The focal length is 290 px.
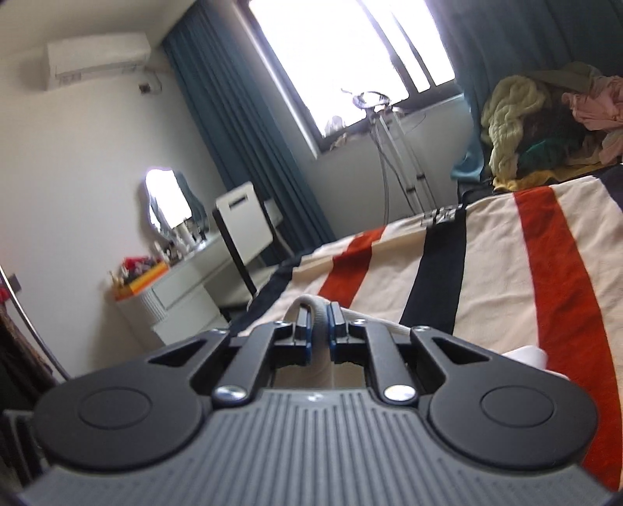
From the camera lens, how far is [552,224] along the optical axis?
1.299 ft

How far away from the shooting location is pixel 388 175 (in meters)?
1.747

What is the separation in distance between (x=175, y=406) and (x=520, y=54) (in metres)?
1.817

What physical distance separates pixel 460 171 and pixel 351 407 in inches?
62.49

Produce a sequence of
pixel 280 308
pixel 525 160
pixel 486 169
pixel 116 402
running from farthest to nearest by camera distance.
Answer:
pixel 486 169 > pixel 525 160 > pixel 280 308 > pixel 116 402

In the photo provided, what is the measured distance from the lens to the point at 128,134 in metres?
1.650

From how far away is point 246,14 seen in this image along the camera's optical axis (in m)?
1.726

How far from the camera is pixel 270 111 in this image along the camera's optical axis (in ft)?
6.342

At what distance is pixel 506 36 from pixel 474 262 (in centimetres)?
146.9

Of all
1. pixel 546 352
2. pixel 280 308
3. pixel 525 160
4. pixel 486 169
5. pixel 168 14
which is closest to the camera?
pixel 546 352

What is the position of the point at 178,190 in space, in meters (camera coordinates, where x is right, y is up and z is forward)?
(-1.008, 0.378, 1.912)

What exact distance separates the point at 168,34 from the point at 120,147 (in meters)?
1.240

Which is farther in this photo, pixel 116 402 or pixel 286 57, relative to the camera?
pixel 286 57

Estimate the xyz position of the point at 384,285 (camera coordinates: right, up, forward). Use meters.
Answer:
(0.129, -0.081, 0.551)

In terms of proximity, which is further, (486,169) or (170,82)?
(170,82)

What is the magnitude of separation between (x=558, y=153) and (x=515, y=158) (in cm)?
20.7

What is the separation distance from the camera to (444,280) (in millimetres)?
464

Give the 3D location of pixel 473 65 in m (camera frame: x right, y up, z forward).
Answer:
(0.826, 0.949, 1.173)

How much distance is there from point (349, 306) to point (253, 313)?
245mm

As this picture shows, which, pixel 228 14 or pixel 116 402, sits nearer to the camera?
pixel 116 402

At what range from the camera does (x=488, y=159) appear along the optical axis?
1246 mm

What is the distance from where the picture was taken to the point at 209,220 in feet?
6.950

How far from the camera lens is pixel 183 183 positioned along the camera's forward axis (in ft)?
6.371
